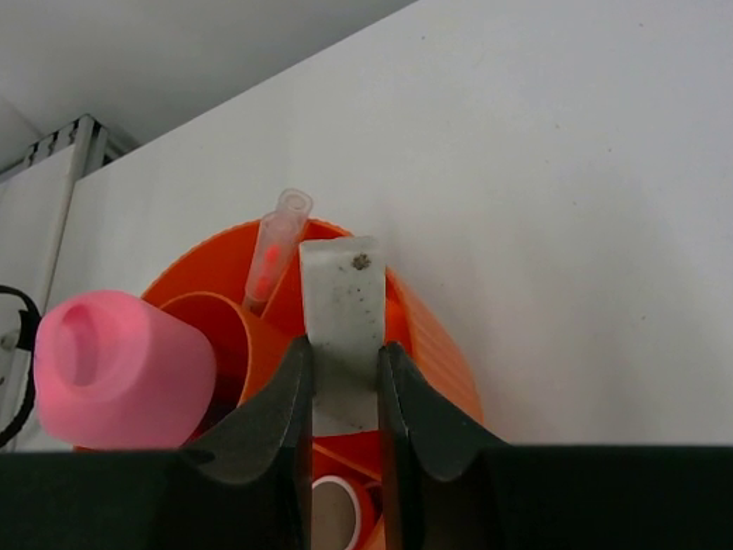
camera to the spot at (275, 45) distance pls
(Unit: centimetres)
52
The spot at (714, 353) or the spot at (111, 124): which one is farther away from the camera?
spot at (111, 124)
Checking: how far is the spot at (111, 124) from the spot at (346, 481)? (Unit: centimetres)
53
